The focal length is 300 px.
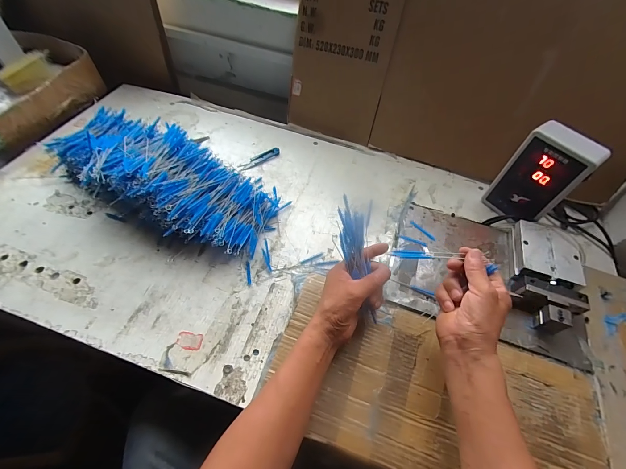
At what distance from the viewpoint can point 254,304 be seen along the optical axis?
0.478 m

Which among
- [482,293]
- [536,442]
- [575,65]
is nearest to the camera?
[482,293]

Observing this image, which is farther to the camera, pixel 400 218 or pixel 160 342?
pixel 400 218

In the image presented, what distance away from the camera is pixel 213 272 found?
50.5 cm

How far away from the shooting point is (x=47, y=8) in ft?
2.853

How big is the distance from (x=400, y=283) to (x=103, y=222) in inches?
21.80

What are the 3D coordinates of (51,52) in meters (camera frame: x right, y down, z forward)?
(-0.673, -0.468, 0.761)

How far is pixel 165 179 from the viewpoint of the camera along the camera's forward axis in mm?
500

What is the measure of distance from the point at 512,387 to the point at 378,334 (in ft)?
0.649

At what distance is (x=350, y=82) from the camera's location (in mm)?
686

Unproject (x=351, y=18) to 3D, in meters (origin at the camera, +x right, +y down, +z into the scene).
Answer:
(0.080, -0.454, 0.622)

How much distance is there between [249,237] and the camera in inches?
20.45

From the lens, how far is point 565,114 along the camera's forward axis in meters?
0.602

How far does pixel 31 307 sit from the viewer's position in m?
0.457

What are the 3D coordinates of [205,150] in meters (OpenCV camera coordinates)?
(-0.200, -0.157, 0.550)

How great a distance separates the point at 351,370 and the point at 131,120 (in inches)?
25.62

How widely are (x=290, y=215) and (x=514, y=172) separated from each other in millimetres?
437

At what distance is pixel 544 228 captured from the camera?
0.549m

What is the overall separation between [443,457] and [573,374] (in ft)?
0.810

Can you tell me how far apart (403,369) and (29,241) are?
67.7cm

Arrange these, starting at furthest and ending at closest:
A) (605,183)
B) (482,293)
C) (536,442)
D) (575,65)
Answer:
(605,183)
(575,65)
(536,442)
(482,293)

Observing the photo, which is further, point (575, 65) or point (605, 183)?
point (605, 183)

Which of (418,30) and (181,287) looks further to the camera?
(418,30)
